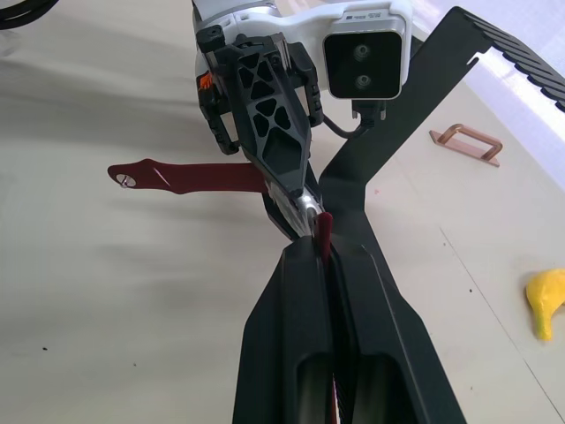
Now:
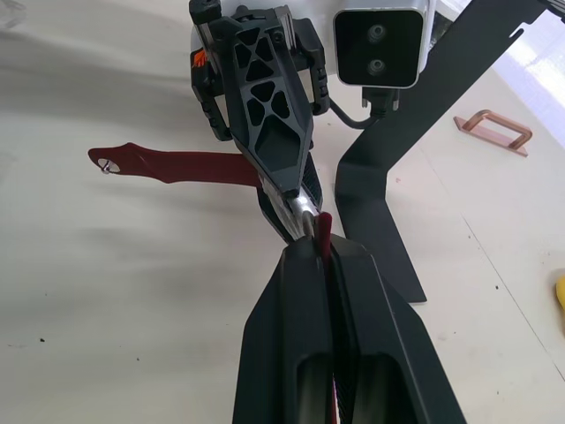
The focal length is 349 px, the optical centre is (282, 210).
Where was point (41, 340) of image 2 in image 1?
[44, 349]
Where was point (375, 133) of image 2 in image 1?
[353, 150]
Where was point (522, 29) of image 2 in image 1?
[477, 58]
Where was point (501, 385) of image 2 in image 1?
[475, 381]
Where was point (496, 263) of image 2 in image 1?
[470, 268]
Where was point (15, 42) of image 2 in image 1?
[13, 70]
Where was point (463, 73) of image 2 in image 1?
[429, 96]
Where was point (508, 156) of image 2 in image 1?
[480, 167]
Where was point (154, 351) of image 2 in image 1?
[151, 356]
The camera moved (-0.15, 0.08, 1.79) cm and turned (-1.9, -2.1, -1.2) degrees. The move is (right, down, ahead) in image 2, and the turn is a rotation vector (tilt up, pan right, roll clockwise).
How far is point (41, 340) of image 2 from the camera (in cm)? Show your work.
Match in image 1: (44, 349)
Lens distortion: small
With the camera's turn undone = (44, 349) rotated by (1.9, 2.1, 1.2) degrees = (62, 328)
Shift in x = 62 - 41 = 21 px
Pixels from centre = 62 - 282 = -220 px
Depth = (focal length × move right - pixels from centre × move ahead) / shift = (349 × (-0.15) - (-220) × 1.79) / 21 = (-52.35 - (-393.8)) / 21 = 341.45 / 21 = 16.3 cm
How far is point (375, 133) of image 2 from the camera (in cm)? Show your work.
Match in image 1: (353, 150)
Lens distortion: small
With the camera's turn undone = (353, 150) rotated by (1.9, 2.1, 1.2) degrees = (368, 139)
Shift in x = 368 - 375 = -7 px, too small to triangulate
Depth ≈ 26.6 cm
